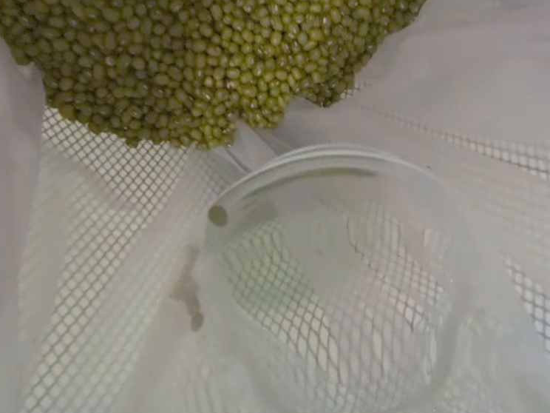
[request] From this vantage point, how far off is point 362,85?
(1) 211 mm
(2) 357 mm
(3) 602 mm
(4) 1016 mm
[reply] (1)
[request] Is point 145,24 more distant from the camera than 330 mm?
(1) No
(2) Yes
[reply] (1)
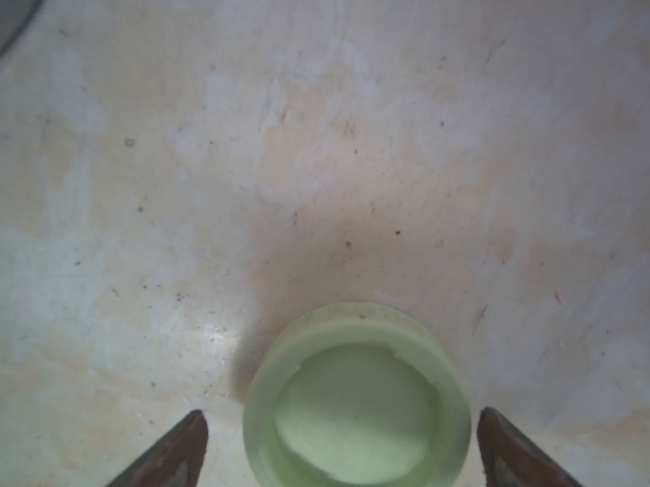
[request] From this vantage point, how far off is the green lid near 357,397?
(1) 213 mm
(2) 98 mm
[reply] (2)
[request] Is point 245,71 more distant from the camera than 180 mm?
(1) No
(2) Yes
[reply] (1)
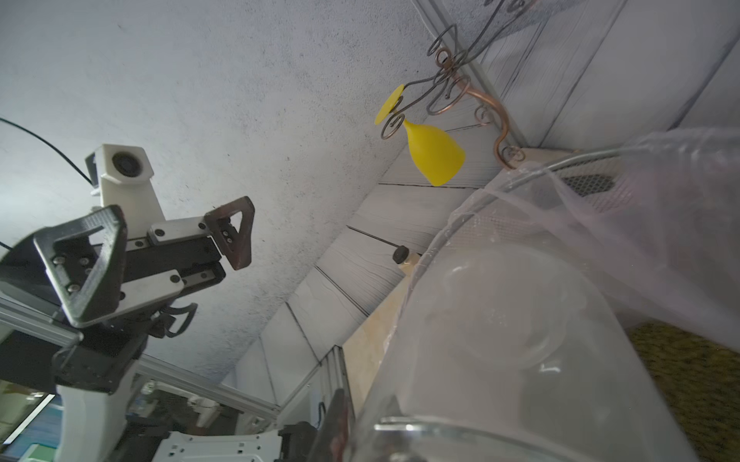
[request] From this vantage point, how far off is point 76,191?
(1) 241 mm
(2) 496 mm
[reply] (2)
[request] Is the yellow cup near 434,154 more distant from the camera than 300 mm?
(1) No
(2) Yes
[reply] (2)
